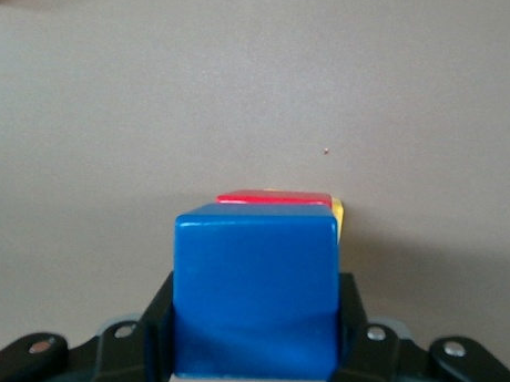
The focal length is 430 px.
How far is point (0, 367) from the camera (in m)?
0.101
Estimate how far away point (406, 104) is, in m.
0.275
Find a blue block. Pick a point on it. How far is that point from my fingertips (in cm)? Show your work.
Where the fingertips would meet: at (265, 296), depth ≈ 16.4 cm
Blue block: at (257, 266), depth ≈ 12.5 cm
Ahead = object depth - fingertip depth = 12.5 - 16.4 = -3.9 cm
Right of the fingertips ≈ 0.0 cm
Down from the fingertips ≈ -2.3 cm
Distance = sqrt(ahead^2 + right^2 + down^2) = sqrt((-3.9)^2 + 0.0^2 + (-2.3)^2) = 4.5 cm
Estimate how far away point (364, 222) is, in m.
0.273
